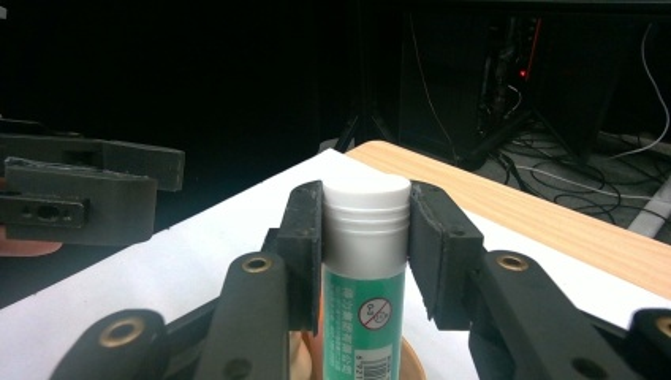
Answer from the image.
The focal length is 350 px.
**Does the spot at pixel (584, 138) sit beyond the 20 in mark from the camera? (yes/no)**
yes

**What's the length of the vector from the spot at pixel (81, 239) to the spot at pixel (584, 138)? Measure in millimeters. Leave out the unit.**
1584

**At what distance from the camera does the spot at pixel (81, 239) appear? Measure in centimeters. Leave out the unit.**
11.0

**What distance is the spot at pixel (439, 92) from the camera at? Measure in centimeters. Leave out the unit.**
137.7

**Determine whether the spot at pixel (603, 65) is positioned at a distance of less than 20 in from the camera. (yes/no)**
no

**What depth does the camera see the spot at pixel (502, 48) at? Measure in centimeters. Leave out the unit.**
144.3

